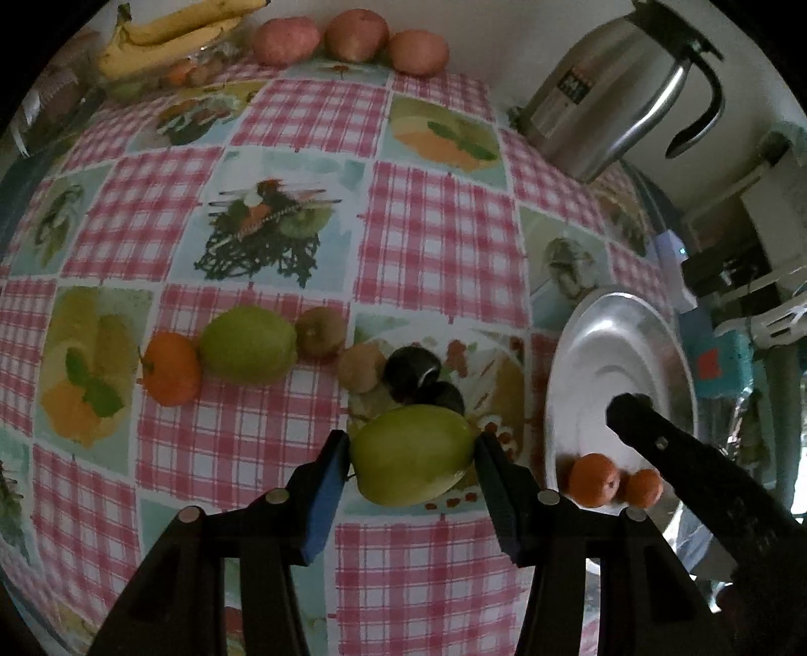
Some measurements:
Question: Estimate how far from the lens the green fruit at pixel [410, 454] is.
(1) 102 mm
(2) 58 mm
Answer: (1) 102 mm

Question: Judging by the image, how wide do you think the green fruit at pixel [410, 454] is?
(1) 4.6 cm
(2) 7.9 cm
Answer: (1) 4.6 cm

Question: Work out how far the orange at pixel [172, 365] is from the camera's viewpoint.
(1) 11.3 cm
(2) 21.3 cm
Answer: (1) 11.3 cm

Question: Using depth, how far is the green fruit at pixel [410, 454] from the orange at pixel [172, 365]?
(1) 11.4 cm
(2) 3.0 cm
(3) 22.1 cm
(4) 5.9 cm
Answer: (1) 11.4 cm

